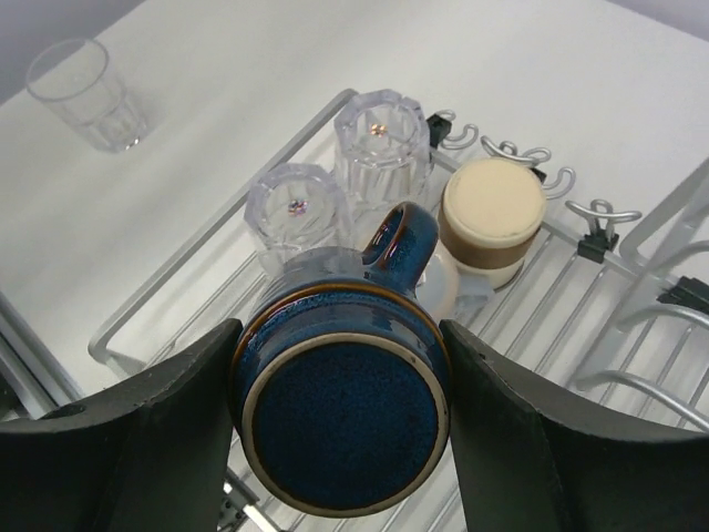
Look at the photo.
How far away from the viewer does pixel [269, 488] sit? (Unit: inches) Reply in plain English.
It's 4.1 inches away.
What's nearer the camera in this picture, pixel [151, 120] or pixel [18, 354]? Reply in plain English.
Pixel [18, 354] is closer to the camera.
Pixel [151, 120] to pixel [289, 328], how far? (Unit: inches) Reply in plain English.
It comes to 19.5 inches.
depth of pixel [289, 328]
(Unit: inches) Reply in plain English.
Pixel [289, 328] sits about 4.1 inches away.
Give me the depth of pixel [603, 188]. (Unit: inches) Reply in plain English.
Close to 16.5 inches.
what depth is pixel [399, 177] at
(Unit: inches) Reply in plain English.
That's 12.1 inches.
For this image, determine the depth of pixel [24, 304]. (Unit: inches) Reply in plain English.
Depth: 16.6 inches.
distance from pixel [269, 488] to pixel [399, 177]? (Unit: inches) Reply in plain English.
9.5 inches
